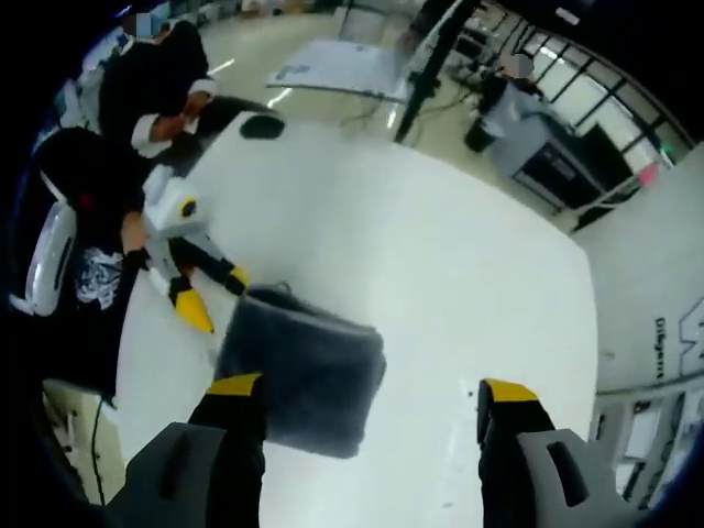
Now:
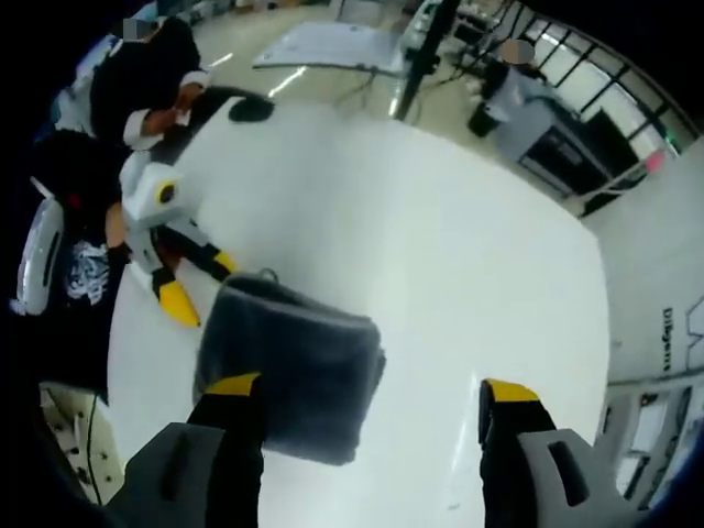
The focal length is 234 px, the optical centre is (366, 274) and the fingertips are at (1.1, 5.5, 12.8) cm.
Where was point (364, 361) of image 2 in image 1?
[368, 366]
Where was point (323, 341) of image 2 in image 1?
[331, 347]
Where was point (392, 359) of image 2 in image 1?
[391, 363]
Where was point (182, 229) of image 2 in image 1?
[199, 243]
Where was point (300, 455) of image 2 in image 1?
[307, 449]
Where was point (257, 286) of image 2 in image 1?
[276, 297]
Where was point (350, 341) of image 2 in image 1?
[355, 347]
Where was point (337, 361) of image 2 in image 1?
[342, 365]
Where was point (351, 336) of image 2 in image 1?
[356, 342]
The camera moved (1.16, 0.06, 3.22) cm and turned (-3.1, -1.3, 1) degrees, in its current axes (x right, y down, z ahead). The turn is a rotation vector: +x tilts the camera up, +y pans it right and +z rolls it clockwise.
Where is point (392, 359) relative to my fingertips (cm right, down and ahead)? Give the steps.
In image 1: (391, 363)
Lens distortion: too large to triangulate
Depth: about 27.5 cm
Right of the camera: about 3.1 cm
Down from the camera: about 10.5 cm
From the fingertips = (right, down, depth) - fingertips = (3.1, 10.5, 27.5) - (1.1, 5.5, 12.8) = (2.0, 5.0, 14.7) cm
Between the fingers? no
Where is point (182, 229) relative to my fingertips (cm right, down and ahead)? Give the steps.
In image 1: (199, 243)
Lens distortion: too large to triangulate
Depth: about 20.4 cm
Right of the camera: about -21.4 cm
Down from the camera: about -5.3 cm
From the fingertips = (right, down, depth) - fingertips = (-21.4, -5.3, 20.4) - (1.1, 5.5, 12.8) = (-22.5, -10.8, 7.6) cm
Between the fingers? no
